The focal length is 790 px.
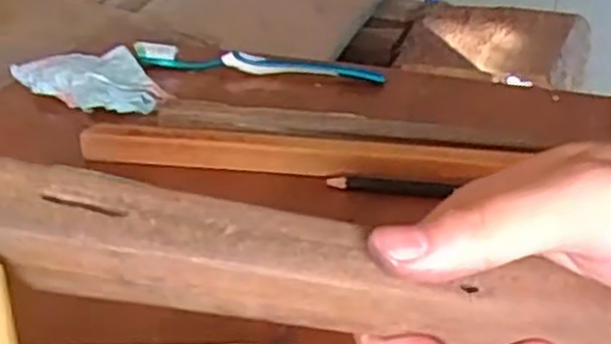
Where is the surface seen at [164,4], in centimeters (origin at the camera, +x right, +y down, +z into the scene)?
(-24.1, -29.1, 142.5)

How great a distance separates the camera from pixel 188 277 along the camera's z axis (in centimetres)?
21.0

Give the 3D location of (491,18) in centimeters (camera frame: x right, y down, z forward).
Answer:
(35.0, -29.1, 147.2)

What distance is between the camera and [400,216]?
1.472 ft

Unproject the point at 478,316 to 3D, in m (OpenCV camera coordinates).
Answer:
(0.048, 0.041, 0.217)

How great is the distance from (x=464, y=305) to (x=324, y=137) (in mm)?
271

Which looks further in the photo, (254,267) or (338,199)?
(338,199)

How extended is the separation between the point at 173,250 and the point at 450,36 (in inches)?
50.80

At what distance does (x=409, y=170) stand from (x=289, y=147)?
72 mm

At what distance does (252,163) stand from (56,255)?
27.4 cm

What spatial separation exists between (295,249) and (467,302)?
0.05 meters

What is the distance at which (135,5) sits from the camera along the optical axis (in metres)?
1.42

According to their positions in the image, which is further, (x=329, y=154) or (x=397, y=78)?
(x=397, y=78)

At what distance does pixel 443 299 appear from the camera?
0.21m

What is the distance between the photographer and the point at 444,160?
44.8cm

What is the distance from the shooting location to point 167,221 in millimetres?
209

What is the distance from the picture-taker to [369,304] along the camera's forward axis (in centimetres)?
21.4

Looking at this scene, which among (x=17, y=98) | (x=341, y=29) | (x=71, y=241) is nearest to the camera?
(x=71, y=241)

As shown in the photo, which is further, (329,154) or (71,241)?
(329,154)

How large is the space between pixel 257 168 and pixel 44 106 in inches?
7.18

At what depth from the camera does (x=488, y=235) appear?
20.6 centimetres

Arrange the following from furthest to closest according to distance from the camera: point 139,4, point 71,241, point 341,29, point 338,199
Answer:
point 341,29 → point 139,4 → point 338,199 → point 71,241

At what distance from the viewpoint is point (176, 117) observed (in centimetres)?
50.5
